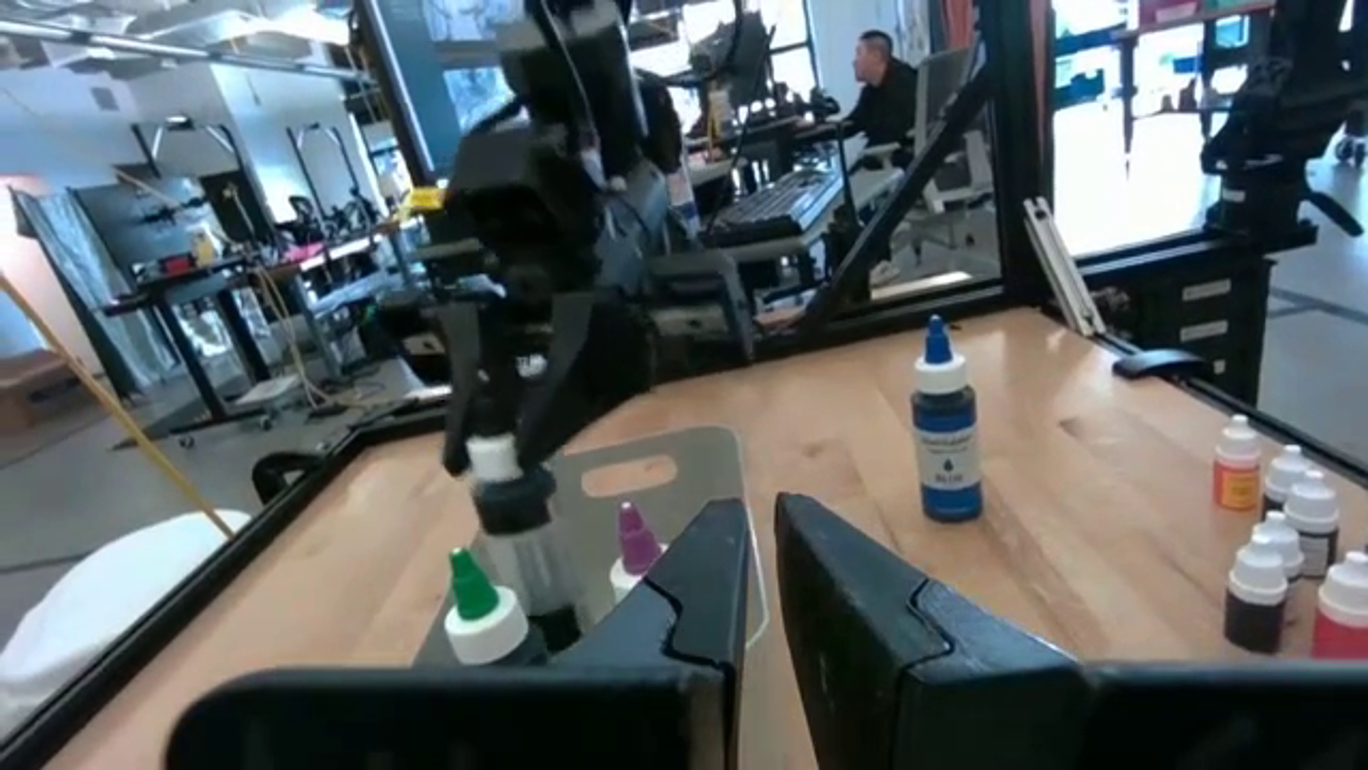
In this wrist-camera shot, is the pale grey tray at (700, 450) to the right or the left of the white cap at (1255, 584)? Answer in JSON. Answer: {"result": "left"}
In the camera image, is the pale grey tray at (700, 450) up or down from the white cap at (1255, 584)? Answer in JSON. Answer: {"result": "up"}
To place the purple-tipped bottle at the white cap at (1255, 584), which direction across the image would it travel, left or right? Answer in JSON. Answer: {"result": "right"}
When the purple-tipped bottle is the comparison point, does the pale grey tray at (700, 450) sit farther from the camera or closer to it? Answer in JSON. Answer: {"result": "farther"}
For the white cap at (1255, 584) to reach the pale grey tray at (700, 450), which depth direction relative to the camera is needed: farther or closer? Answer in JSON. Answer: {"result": "farther"}
